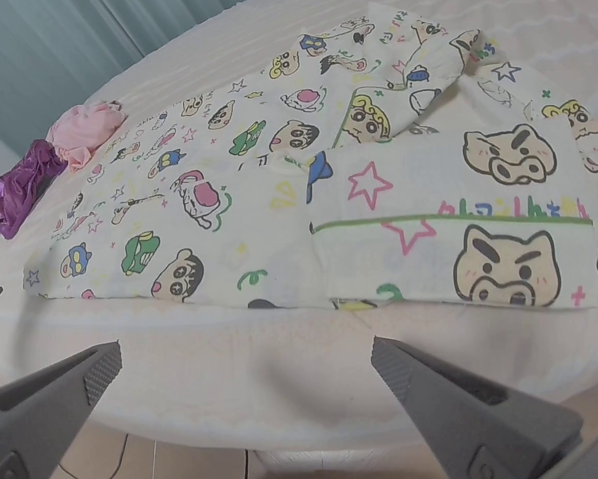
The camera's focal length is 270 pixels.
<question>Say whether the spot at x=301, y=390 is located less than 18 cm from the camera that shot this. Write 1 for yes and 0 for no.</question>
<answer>1</answer>
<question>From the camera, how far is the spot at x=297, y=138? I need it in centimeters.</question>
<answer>23 cm</answer>
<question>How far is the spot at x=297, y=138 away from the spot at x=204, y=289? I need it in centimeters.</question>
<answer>15 cm</answer>
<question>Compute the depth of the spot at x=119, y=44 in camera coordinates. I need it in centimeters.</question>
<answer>109 cm</answer>
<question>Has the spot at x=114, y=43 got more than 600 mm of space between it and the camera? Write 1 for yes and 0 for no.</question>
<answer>1</answer>
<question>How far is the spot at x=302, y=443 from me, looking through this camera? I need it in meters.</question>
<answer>0.13 m</answer>
